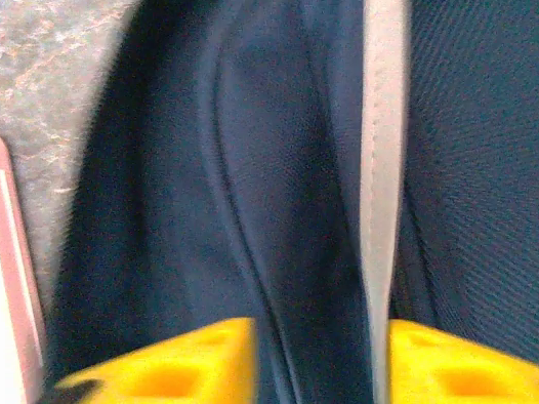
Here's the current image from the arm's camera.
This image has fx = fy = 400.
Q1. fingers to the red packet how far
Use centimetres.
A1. 26.7

